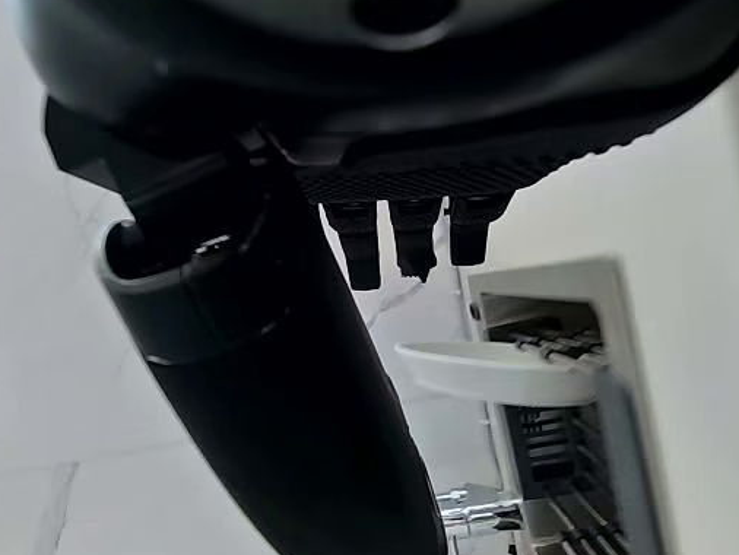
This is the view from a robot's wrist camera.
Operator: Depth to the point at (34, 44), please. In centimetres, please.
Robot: 4.9
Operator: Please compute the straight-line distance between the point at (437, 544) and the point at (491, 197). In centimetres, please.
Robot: 9.1
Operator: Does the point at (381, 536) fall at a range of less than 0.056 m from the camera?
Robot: No.
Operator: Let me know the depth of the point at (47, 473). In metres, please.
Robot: 0.656
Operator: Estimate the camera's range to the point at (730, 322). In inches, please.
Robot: 5.8
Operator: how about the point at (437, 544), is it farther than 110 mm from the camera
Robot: No.
